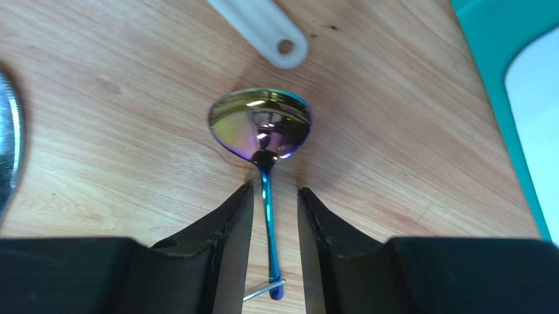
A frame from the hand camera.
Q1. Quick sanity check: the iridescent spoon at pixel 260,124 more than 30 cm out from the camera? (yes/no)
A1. no

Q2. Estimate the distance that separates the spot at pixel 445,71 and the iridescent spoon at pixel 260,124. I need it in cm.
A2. 7.6 cm

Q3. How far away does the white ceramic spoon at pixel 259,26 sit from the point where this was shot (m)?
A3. 0.091 m

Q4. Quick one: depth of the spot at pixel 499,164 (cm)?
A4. 14.6 cm

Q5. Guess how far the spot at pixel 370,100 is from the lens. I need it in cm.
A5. 11.7 cm

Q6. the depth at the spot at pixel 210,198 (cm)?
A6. 15.4 cm

